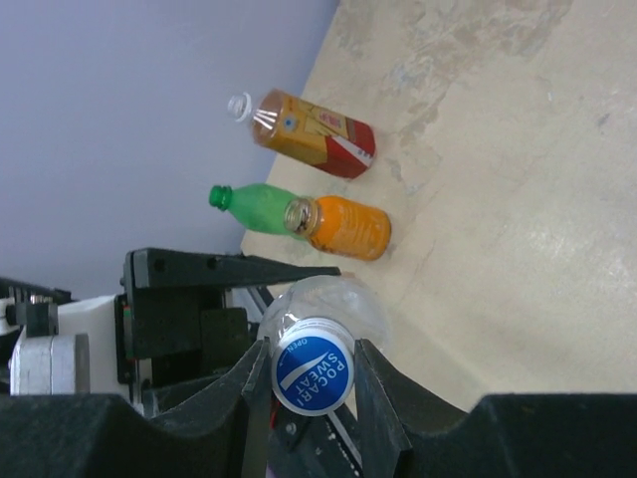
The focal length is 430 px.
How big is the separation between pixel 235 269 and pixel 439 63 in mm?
356

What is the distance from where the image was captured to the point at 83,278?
0.726 meters

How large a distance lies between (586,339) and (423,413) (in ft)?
0.972

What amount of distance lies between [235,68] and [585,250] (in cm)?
55.9

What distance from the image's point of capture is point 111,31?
1.920ft

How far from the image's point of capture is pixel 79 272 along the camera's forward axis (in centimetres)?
71.8

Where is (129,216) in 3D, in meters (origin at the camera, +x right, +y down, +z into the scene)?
(-0.311, -0.037, 0.713)

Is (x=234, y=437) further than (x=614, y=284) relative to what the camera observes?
No

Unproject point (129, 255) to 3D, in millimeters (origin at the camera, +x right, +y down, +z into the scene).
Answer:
(-104, 9, 239)

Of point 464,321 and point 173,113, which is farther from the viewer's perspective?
point 173,113

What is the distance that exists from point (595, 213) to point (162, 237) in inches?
25.40

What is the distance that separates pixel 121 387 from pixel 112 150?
1.687 ft

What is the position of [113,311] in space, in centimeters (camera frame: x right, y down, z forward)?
(-11.4, 4.0, 23.9)

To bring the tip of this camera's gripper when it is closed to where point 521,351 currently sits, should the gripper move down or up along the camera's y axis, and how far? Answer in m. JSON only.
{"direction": "down", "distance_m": 0.053}

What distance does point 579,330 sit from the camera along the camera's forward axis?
31.6cm

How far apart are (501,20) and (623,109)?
16.4 cm

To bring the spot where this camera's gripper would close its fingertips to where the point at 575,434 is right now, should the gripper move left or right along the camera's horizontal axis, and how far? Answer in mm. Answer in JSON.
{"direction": "right", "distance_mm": 20}

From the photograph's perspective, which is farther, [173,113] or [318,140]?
[173,113]

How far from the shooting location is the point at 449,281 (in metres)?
0.417

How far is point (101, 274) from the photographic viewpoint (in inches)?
28.98

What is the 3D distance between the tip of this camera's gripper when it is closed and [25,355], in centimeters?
13.0

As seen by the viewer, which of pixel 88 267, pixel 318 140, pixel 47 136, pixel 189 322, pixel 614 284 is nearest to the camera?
pixel 189 322

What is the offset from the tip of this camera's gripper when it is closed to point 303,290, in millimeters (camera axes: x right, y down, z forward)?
(-6, -14, 54)

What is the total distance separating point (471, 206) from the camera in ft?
1.350

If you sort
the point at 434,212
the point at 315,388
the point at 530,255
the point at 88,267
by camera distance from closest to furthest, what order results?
the point at 315,388 < the point at 530,255 < the point at 434,212 < the point at 88,267

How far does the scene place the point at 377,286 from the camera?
0.494m

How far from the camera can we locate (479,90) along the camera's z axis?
1.409 ft
